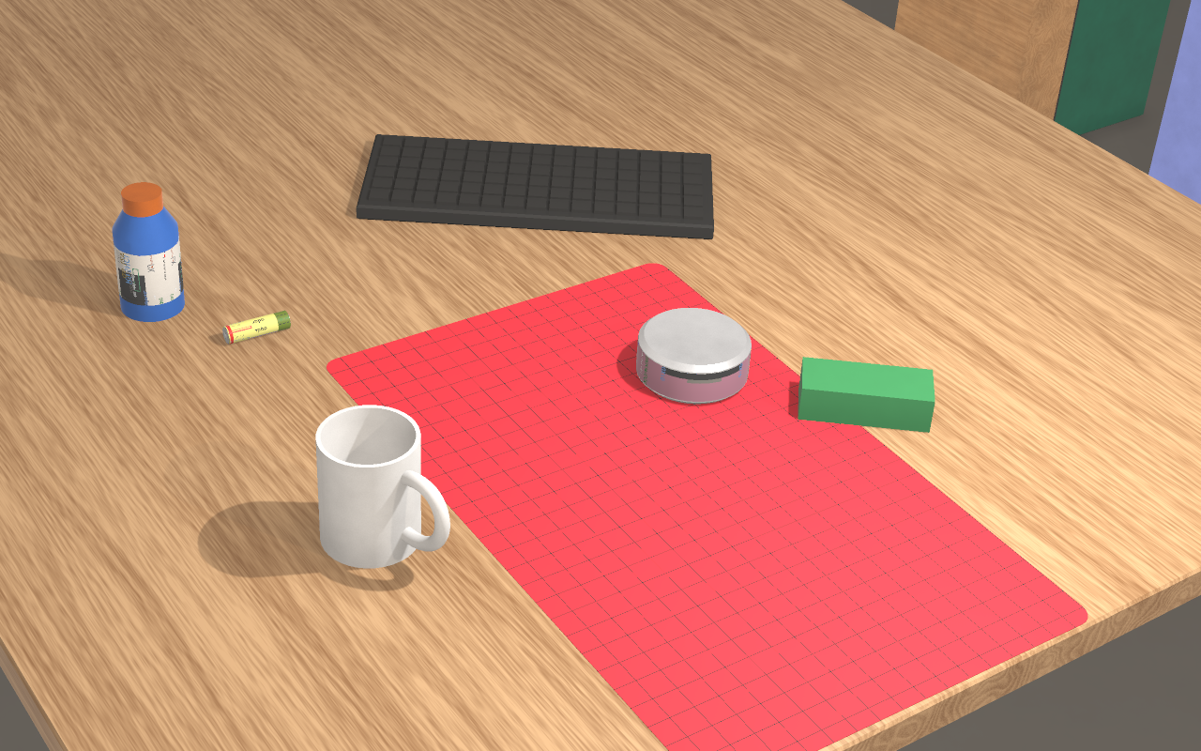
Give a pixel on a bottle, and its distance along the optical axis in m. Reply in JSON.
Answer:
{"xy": [147, 255], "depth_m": 1.425}

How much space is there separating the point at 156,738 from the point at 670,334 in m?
0.50

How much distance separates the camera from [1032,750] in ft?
7.94

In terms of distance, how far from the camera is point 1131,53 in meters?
3.79

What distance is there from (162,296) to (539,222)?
325 mm

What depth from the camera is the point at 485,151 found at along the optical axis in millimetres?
1677

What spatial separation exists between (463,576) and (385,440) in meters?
0.10

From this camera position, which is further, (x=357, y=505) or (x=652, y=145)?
(x=652, y=145)

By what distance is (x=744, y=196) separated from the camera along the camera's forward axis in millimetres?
1666

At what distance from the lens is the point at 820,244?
1605mm

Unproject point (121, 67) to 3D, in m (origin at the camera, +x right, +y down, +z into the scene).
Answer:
(-0.457, -0.294, 1.810)

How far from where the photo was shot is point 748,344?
55.68 inches

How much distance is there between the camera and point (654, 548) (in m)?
1.27

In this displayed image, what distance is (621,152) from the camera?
1685 mm

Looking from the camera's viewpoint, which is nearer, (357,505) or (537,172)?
(357,505)

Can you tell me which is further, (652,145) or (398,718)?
(652,145)

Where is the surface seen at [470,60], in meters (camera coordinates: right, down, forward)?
(-0.127, -0.309, 1.860)

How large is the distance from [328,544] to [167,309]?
0.31 meters

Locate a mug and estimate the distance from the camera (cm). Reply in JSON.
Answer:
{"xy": [376, 496], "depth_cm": 120.4}
